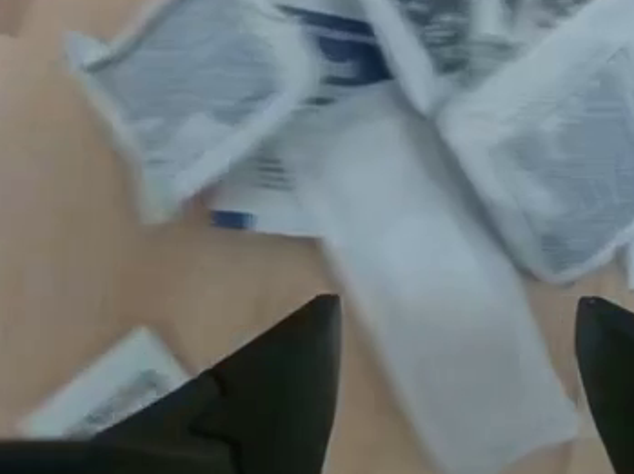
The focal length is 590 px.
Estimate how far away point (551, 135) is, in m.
0.117
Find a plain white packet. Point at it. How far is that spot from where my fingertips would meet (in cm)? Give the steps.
Where the fingertips would meet: at (463, 318), depth ≈ 10.9 cm
Plain white packet: at (429, 278), depth ≈ 13.0 cm
Ahead = object depth - fingertip depth = 13.0 - 10.9 = 2.1 cm
Right of the fingertips ≈ -0.5 cm
Down from the fingertips ≈ -0.5 cm
Distance = √(ahead² + right² + down²) = √(2.1² + (-0.5)² + (-0.5)²) = 2.2 cm
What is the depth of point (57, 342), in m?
0.120
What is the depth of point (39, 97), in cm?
12.1
